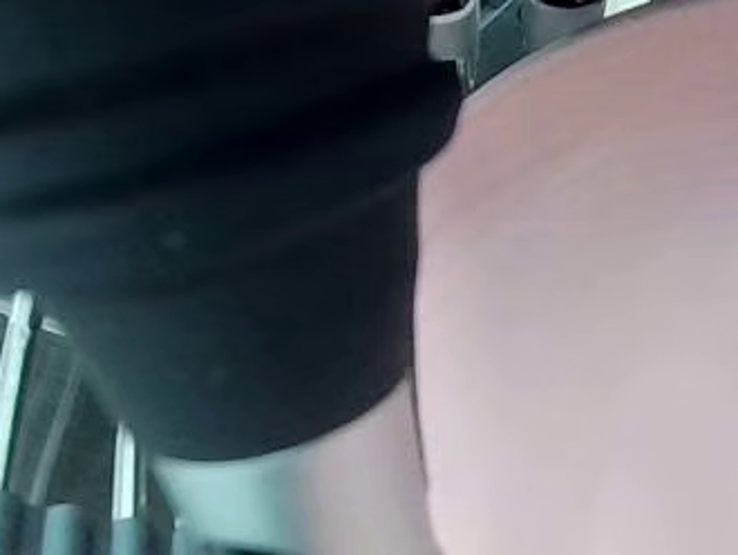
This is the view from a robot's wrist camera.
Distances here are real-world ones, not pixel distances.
### What's the as-the-crow-flies distance from point [320, 495] to point [166, 453]?
15 millimetres.

### Say the depth of point [714, 25].
98 millimetres.

### What's nearer the camera in this picture, point [589, 36] or point [166, 453]?
Point [166, 453].

### Checking: how far is point [723, 101] from my camera right now?
109 millimetres.

### For point [551, 63] and point [320, 495], whose distance to the camera is larger?
Point [551, 63].

### Estimate how far from the lens point [273, 506] is.
65 millimetres.

### How far apart are point [714, 25] and point [589, 36] in real space, point to point?
19 millimetres.

